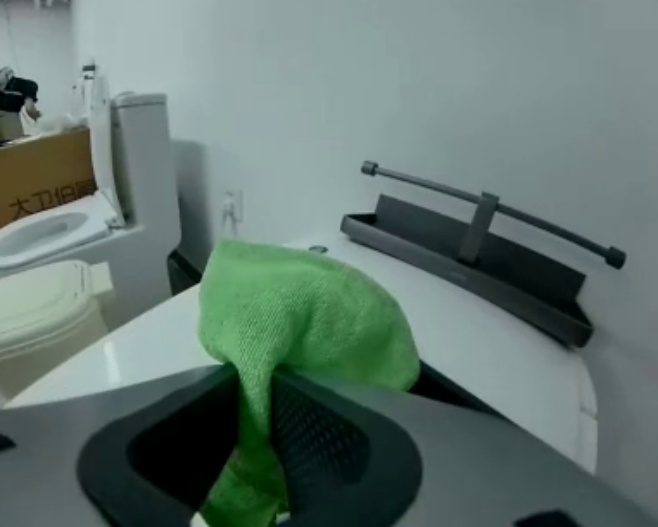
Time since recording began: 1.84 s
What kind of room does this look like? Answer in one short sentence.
It looks like a bathroom with plain, pale walls.
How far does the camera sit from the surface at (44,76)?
About 1.586 m.
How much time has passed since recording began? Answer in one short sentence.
1.84 seconds have passed since recording began.
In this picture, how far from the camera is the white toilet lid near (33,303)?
About 0.251 m from the camera.
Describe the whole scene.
A dark gripper holds a green cloth over a smooth white surface with a curved edge, where a dark grey tray with a bar across it rests near the wall. To the left are a white toilet with its lid up, a pale lidded bin and a brown cardboard box.
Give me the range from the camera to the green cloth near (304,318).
The green cloth near (304,318) sits about 0.112 m away.
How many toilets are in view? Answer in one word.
One
